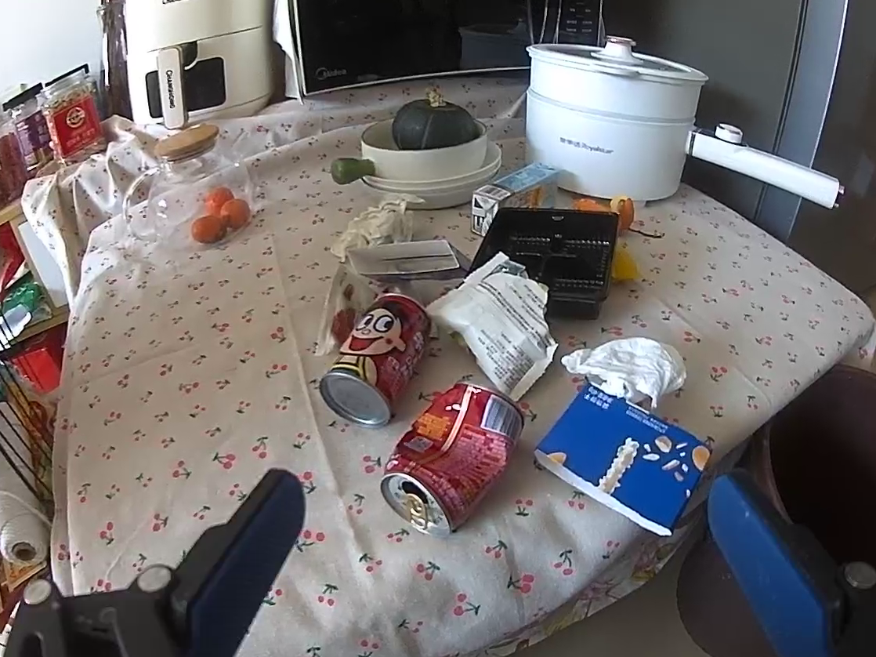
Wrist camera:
Query: With pixel columns counted from the left edge, is the centre column minus the blue carton located at (624, 466)'s column negative or positive? Answer in JSON.
Result: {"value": "negative"}
Query: In the camera image, which one lacks the other on its left side: the crushed red can located at (456, 459) or the crumpled white tissue located at (628, 367)? Answer in JSON.
Result: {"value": "the crushed red can"}
Query: In pixel coordinates, is x of the crushed red can located at (456, 459) minus x of the crumpled white tissue located at (628, 367) negative or positive? Answer in JSON.
Result: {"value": "negative"}
